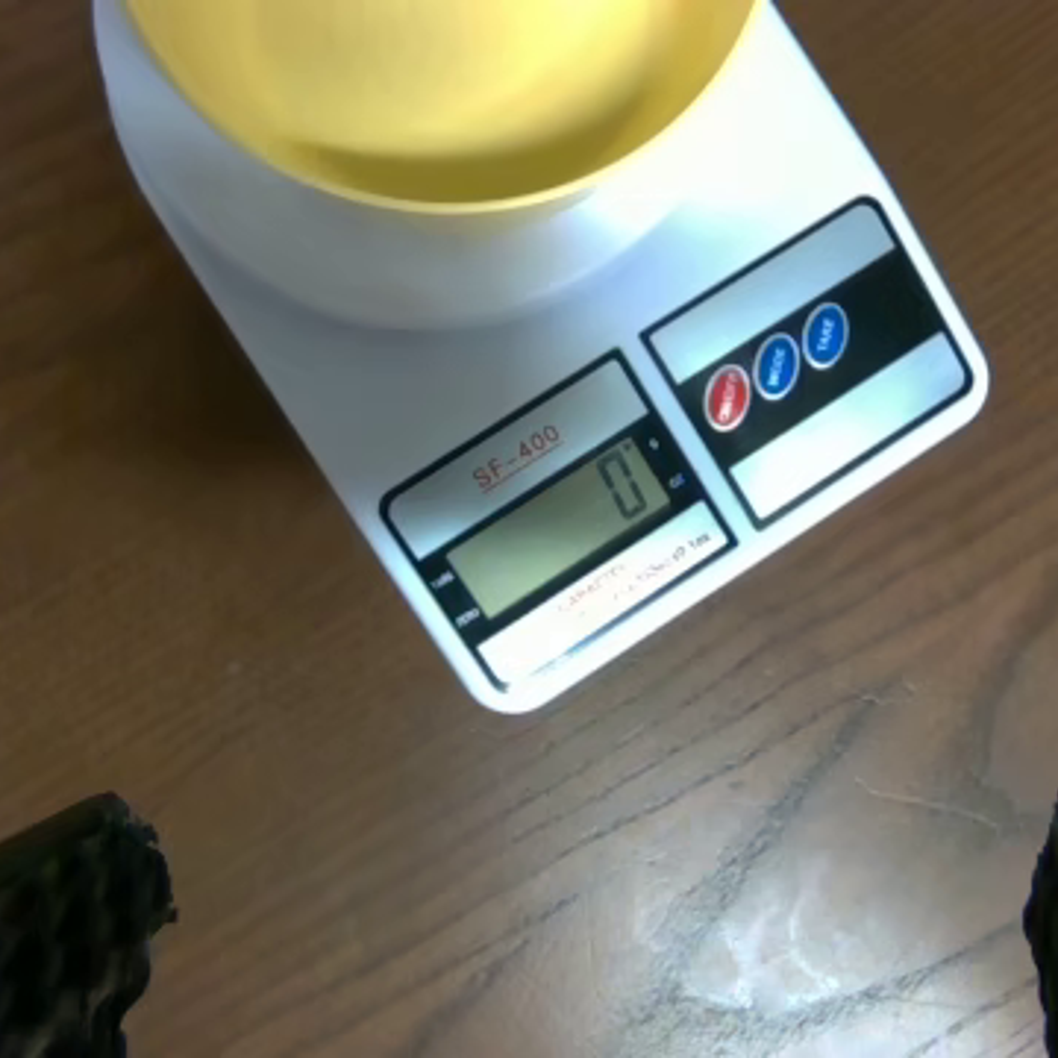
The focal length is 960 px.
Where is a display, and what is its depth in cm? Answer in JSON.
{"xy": [559, 527], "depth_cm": 22.5}
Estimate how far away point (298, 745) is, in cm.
23.7
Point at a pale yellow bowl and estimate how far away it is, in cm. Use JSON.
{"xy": [430, 104], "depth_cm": 20.2}
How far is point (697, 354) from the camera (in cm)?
22.7
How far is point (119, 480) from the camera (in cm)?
23.6
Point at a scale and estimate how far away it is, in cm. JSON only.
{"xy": [601, 392], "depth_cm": 22.4}
